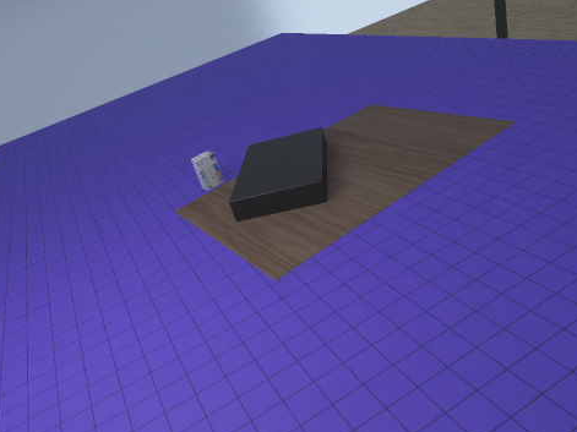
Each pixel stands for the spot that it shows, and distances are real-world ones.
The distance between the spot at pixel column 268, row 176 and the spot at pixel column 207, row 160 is 13 centimetres.
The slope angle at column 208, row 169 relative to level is 90°.
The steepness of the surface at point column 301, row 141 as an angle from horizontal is 0°.
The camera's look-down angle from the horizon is 28°.
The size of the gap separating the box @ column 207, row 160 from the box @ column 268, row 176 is 4 centimetres.
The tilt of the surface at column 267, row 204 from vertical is 0°.
